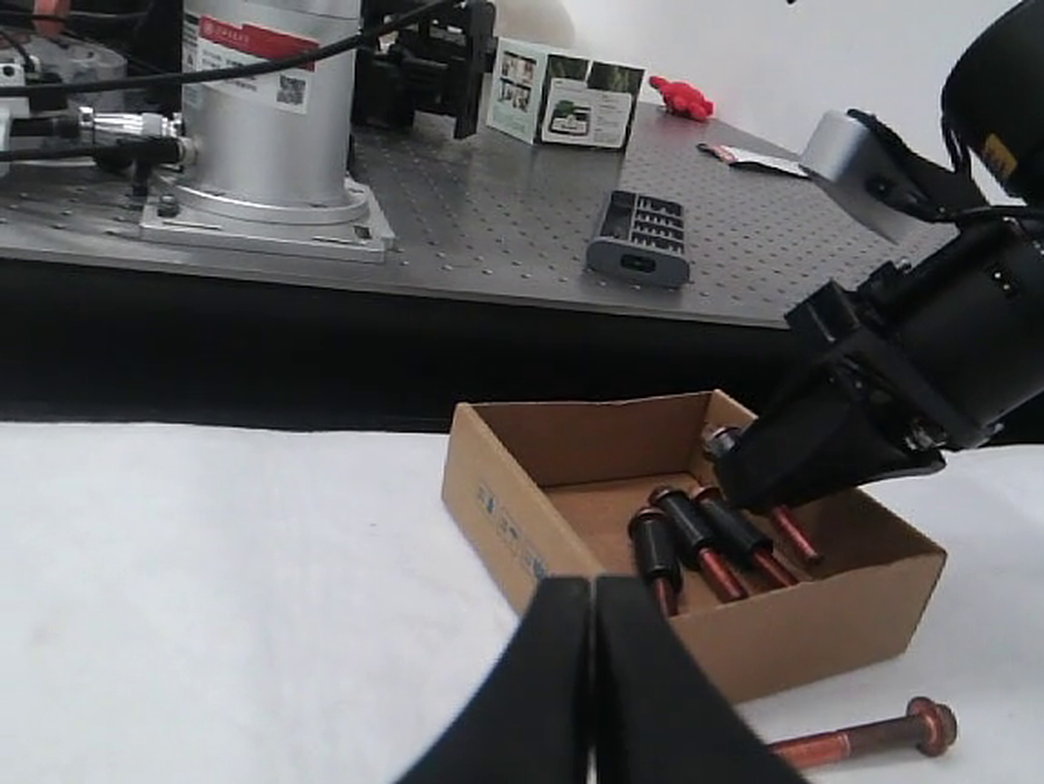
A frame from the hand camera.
### After applying np.flipud to the image, which would appear lower, the copper-coloured hex-flange bolt seen at (697, 537) or the copper bolt seen at (928, 728)?
the copper-coloured hex-flange bolt

### A gripper sweeps horizontally across the image from the left edge to the right edge. Which does it pass first, the copper-coloured hex-flange bolt seen at (697, 537) or the copper bolt seen at (928, 728)?
the copper-coloured hex-flange bolt

### If a cursor that belongs on the copper bolt seen at (928, 728) sat on the copper-coloured hex-flange bolt seen at (697, 537) instead, which way would it be off, left or right?
left

### In pixel coordinates with the origin at the top-left and y increasing downward, which has the smaller y value: the copper-coloured hex-flange bolt seen at (697, 537) or the copper bolt seen at (928, 728)?
the copper-coloured hex-flange bolt

